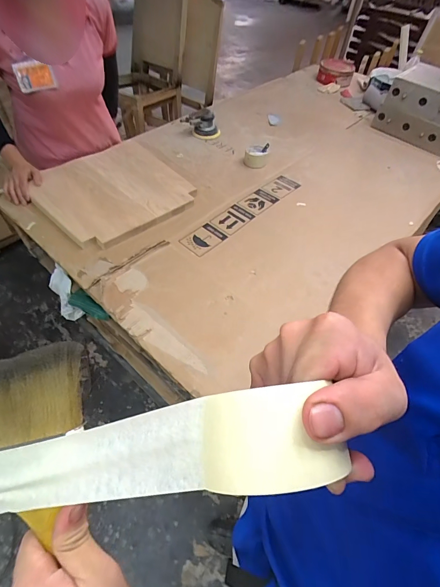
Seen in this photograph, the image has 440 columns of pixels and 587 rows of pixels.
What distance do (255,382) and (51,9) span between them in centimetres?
108.1

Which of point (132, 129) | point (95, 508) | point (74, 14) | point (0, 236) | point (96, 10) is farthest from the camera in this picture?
point (132, 129)

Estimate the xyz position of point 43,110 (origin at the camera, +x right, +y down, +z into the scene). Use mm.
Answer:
(-542, -563, 977)

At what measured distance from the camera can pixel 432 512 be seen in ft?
0.60

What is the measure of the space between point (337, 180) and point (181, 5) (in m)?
1.72

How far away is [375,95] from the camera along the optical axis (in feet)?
5.11

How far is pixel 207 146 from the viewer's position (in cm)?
127.0

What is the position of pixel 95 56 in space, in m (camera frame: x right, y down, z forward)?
(-0.370, -0.706, 0.945)

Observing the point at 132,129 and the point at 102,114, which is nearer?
the point at 102,114

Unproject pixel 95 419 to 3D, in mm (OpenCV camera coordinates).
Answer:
(-553, 558, 1408)

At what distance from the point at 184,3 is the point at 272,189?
64.72 inches

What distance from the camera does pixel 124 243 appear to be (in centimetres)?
88.2

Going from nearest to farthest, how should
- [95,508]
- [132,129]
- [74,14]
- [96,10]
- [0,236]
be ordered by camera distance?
[74,14] → [96,10] → [95,508] → [0,236] → [132,129]

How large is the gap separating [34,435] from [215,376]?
460 mm

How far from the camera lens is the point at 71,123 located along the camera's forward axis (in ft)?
3.40

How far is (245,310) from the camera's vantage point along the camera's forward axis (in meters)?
0.78

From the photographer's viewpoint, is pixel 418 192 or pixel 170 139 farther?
pixel 170 139

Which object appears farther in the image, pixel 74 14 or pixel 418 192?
pixel 418 192

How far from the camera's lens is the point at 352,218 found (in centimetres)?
102.5

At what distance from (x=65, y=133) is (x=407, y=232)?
114.5cm

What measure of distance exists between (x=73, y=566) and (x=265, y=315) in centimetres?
61.0

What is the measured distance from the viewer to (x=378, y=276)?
349mm

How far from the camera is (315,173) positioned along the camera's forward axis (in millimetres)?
1177
